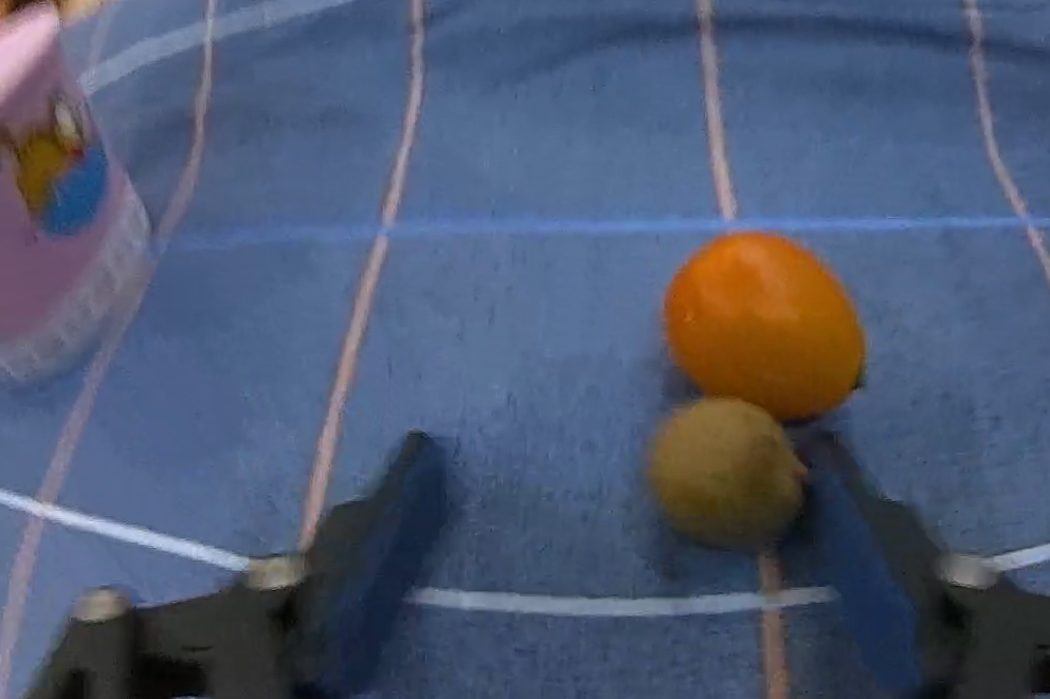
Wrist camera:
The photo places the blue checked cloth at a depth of 19 cm.
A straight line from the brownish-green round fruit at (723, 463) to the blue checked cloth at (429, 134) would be 13 cm long.
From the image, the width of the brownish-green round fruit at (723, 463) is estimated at 3 cm.
